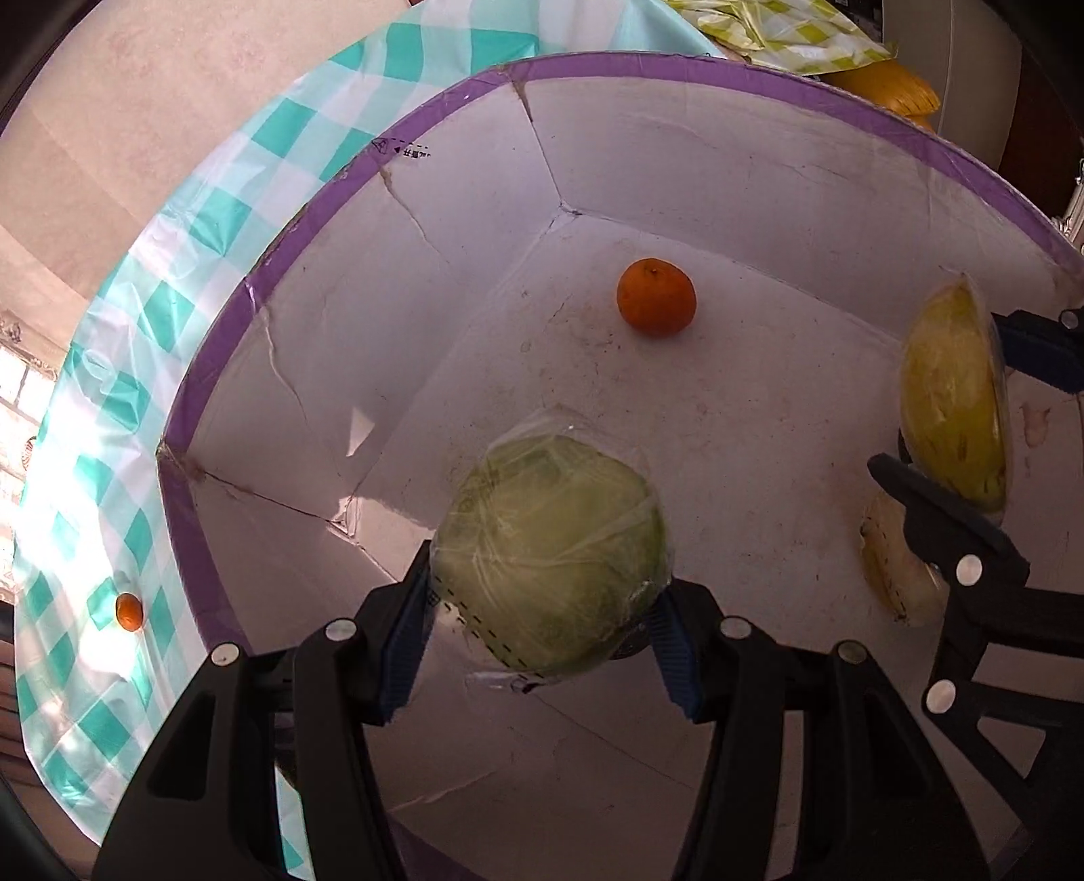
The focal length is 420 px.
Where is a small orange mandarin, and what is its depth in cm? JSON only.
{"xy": [656, 298], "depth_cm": 17.1}
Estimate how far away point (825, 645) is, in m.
0.127
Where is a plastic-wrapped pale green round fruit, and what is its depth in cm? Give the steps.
Location: (551, 555)
Opposite edges: (479, 638), (622, 463)
Span in the image = sqrt((622 - 479)**2 + (638 - 463)**2) = 226 px
True span ~ 5.2 cm
Distance from the camera = focal length * true span / span in the image = 420 * 5.2 / 226 = 9.7 cm
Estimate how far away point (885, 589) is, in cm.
10.5
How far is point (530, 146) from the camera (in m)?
0.191
